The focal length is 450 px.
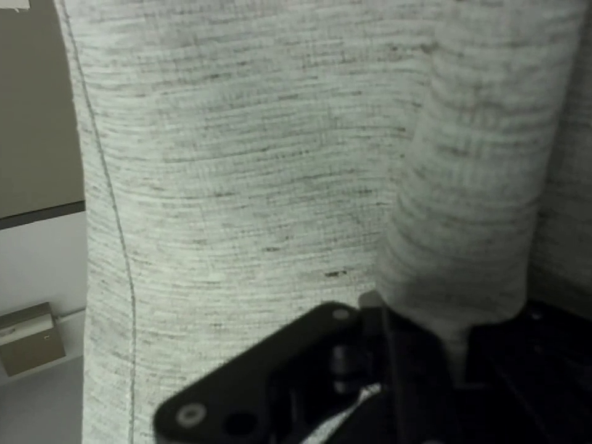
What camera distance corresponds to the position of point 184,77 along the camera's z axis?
0.129 metres

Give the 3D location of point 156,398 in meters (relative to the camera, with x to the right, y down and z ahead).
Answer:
(-0.048, 0.061, 0.160)

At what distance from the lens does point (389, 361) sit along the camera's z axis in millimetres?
95

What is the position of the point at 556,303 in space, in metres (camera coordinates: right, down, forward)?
(0.072, 0.023, 0.121)

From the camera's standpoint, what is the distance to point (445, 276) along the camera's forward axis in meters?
0.118

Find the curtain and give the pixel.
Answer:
(262, 154)

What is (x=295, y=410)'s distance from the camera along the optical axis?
10.5 cm

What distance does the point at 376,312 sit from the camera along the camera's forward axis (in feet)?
0.418

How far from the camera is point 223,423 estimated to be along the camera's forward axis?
3.35 inches

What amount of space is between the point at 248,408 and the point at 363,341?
1.64 inches

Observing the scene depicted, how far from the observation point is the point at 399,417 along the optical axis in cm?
7.6

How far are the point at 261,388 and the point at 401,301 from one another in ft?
0.156

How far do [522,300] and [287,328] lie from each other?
0.065 meters

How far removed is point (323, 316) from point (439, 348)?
31mm

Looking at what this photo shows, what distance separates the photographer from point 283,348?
0.105 metres
